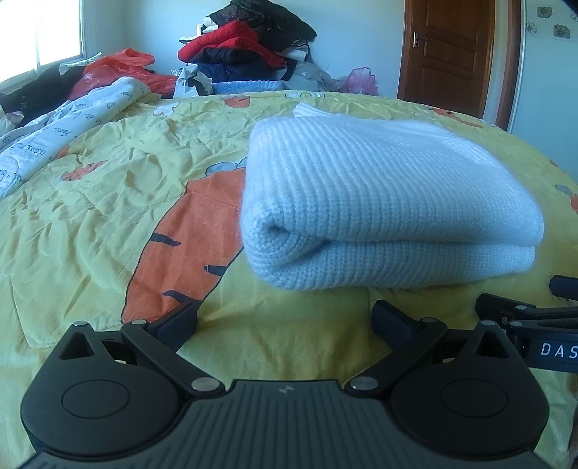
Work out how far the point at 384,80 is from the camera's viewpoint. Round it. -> around 185 cm
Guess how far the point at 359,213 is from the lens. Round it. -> around 11 cm
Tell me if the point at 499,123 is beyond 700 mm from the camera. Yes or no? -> yes
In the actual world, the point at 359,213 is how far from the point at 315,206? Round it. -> around 2 cm
